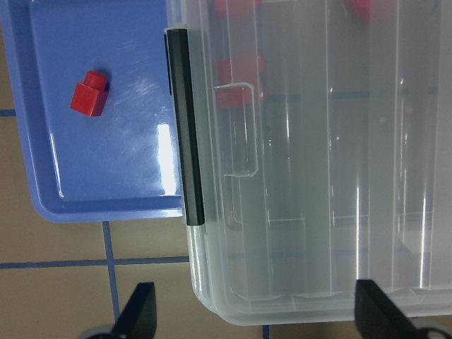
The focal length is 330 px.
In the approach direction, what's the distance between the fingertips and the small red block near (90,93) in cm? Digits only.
29.2
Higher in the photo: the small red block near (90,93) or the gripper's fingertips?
the small red block near (90,93)
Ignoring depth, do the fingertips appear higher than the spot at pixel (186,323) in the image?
yes
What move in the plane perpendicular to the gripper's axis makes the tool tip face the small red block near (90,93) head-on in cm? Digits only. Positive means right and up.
(-19.7, +13.1)
